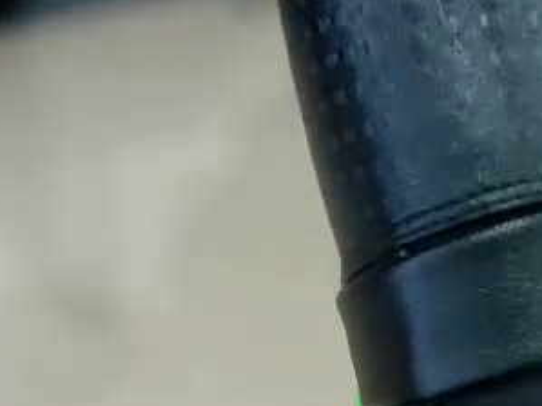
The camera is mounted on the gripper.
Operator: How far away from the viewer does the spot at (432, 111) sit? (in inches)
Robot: About 3.4 in.
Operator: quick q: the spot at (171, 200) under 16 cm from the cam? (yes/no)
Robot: No.
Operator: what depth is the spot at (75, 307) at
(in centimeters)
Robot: About 35.2 cm.
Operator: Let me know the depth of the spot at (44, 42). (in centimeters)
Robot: About 32.6 cm.
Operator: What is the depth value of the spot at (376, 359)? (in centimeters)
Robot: About 9.3 cm.
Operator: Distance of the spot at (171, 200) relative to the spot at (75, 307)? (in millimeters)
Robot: About 82 mm.
